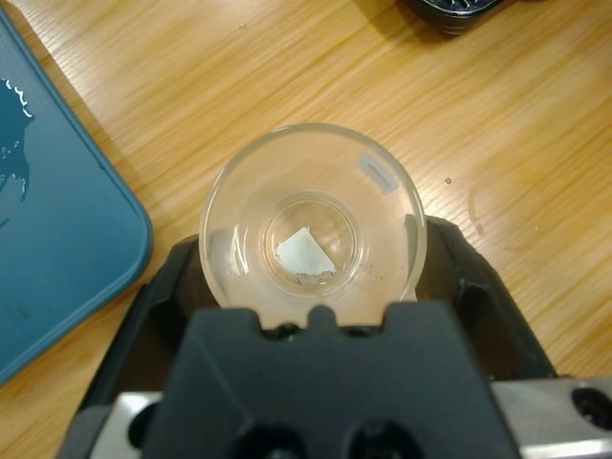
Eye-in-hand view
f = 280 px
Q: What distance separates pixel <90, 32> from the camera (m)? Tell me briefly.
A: Roughly 0.168 meters from the viewpoint.
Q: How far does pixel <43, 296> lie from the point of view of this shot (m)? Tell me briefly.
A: The depth is 0.162 meters.
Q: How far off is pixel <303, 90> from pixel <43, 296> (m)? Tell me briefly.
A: About 0.196 meters, straight-line.
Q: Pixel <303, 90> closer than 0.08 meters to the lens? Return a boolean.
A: false
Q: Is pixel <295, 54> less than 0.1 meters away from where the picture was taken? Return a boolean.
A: false
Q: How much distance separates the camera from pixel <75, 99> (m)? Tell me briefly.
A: Looks like 0.167 meters.
